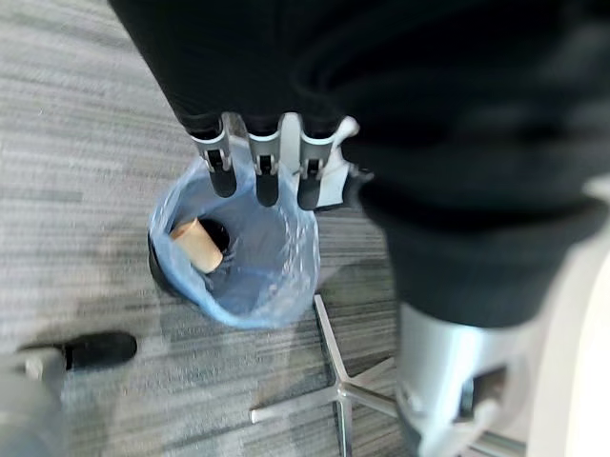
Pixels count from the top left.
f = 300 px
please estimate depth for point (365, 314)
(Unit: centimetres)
85.8 centimetres
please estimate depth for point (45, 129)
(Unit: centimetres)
53.5 centimetres
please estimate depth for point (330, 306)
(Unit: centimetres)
79.2 centimetres
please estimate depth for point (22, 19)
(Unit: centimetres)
53.9 centimetres
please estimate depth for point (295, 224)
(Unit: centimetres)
49.1 centimetres
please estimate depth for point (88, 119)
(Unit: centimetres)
56.8 centimetres
